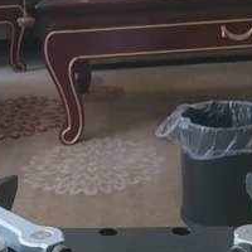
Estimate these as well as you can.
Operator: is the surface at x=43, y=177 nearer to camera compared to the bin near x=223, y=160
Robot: No.
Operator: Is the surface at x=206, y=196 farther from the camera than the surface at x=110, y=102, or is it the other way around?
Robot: The surface at x=110, y=102, by depth.
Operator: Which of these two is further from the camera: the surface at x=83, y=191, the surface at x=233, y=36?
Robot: The surface at x=233, y=36, by depth.
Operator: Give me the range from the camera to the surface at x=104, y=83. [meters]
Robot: 2.59 meters.
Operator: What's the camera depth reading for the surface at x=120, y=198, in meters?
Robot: Approximately 1.38 meters.
